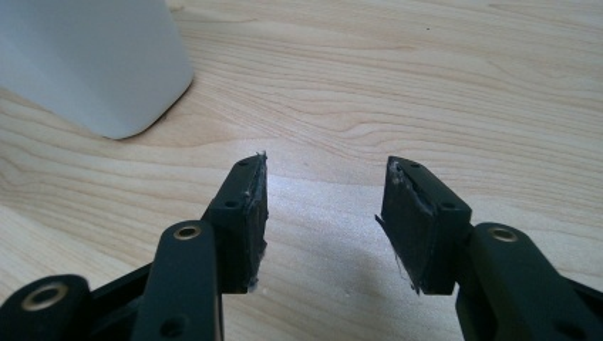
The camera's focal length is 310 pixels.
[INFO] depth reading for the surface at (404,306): 5 inches
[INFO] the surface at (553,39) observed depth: 8 inches
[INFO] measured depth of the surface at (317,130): 7 inches
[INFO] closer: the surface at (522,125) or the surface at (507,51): the surface at (522,125)
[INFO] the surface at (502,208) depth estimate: 5 inches
